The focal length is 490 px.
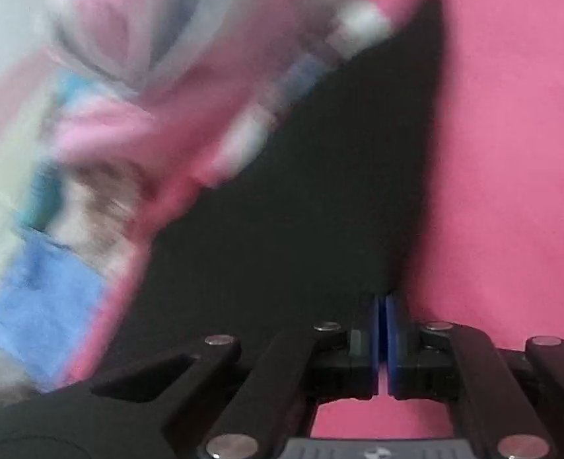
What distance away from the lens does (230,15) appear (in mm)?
455

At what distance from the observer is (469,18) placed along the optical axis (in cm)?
24.9

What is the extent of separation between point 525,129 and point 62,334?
814 mm

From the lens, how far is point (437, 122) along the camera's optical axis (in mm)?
220

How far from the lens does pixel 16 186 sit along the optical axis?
1.45m

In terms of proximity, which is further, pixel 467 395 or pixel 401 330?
pixel 401 330

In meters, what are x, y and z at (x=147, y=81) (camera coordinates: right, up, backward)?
(-0.166, 0.173, -0.557)

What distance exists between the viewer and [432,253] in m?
0.17

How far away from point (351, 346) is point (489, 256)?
0.08 meters

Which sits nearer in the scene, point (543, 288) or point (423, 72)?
point (543, 288)

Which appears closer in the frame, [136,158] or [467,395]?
[467,395]

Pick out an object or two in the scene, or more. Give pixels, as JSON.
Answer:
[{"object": "black garment", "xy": [329, 190]}]

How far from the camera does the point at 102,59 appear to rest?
1.969ft

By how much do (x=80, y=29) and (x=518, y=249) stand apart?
60.0cm

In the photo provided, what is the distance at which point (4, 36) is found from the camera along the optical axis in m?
1.61

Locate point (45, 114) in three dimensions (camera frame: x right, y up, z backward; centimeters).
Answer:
(-88.0, 39.2, -161.1)

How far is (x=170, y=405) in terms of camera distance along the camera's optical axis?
6.9cm

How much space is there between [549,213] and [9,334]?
887 millimetres
